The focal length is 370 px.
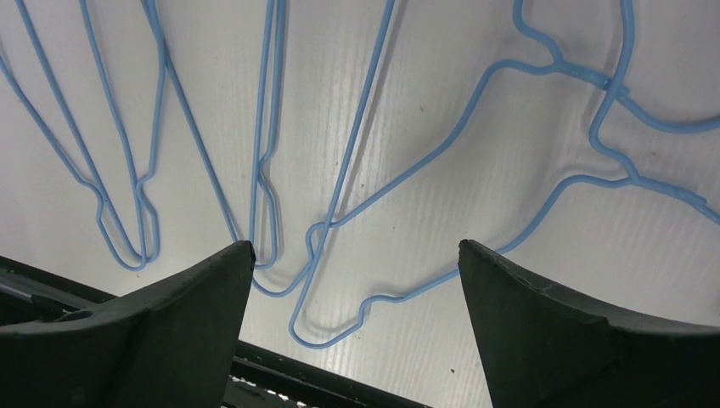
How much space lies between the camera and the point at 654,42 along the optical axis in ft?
0.509

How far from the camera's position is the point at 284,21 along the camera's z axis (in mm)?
203

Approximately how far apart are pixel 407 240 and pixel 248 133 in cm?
12.2

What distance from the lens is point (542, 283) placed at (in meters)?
0.098

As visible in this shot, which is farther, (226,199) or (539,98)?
(226,199)

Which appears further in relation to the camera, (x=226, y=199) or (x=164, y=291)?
(x=226, y=199)

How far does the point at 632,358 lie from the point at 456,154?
15.3cm

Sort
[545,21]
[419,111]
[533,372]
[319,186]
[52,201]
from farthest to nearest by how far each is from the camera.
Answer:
[52,201]
[319,186]
[419,111]
[545,21]
[533,372]

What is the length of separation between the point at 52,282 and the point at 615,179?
1.629 ft

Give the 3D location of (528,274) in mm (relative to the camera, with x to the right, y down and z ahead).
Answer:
(49, 20, 105)

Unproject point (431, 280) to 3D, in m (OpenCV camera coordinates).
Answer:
(0.046, 0.047, 0.232)

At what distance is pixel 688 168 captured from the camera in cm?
16.7

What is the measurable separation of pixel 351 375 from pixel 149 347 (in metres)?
0.236

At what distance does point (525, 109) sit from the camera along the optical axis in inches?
7.08

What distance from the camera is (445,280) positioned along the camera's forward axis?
0.229 metres

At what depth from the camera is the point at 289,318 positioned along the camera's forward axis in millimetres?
284

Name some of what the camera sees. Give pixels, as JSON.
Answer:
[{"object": "loose hangers", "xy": [360, 110]}]

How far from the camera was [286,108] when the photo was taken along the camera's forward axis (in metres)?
0.222
